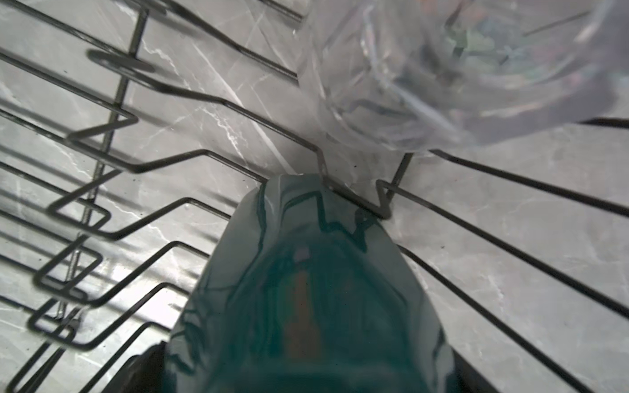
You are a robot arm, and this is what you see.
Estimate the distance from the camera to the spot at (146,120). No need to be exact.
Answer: 16 centimeters
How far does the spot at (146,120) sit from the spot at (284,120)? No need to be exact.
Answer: 8 centimeters
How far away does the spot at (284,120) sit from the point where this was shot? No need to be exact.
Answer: 17 centimeters
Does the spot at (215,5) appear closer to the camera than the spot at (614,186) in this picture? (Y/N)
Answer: Y
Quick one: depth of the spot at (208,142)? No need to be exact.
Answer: 17 centimeters
